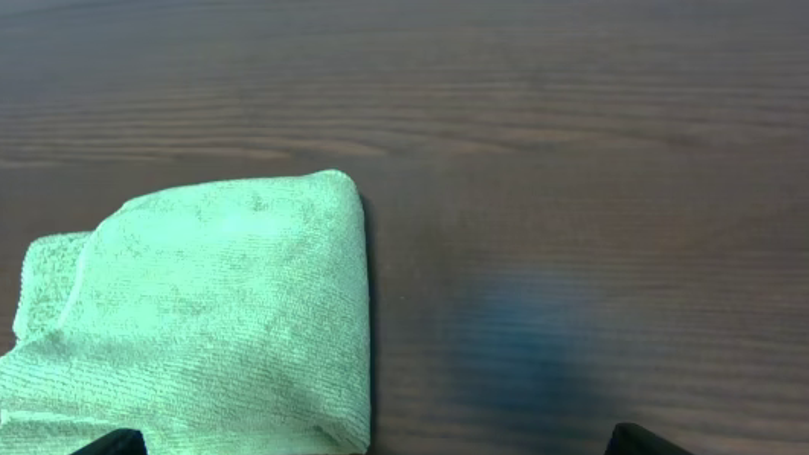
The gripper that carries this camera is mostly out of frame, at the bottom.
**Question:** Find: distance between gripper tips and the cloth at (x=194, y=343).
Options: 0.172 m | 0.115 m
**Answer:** 0.115 m

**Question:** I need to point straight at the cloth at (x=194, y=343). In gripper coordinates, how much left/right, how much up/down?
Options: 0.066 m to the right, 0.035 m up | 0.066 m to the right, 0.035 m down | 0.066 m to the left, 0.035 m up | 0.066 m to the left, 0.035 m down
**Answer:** 0.066 m to the left, 0.035 m down

